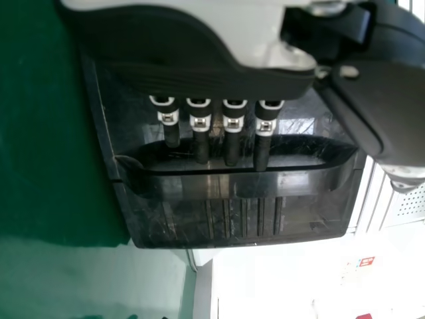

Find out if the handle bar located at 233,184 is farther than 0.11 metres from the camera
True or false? True.
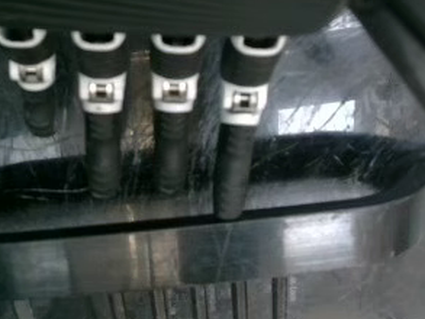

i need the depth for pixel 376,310 0.257 metres.
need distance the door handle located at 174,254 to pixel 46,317 0.083 metres.
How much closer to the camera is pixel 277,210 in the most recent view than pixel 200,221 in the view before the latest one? 0.072 metres.
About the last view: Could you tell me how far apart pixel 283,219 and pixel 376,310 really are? 0.105 metres.
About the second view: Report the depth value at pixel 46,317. 0.231 metres.
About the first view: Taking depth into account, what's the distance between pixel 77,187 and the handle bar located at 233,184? 0.128 metres.
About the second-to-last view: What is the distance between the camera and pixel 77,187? 0.195 metres.
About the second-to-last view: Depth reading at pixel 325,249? 0.851 metres.
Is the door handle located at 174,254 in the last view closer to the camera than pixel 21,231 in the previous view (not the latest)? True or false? False.
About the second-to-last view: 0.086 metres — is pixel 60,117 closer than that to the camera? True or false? False.
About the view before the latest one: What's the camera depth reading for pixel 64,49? 0.176 metres.
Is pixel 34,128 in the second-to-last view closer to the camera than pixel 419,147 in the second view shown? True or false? True.
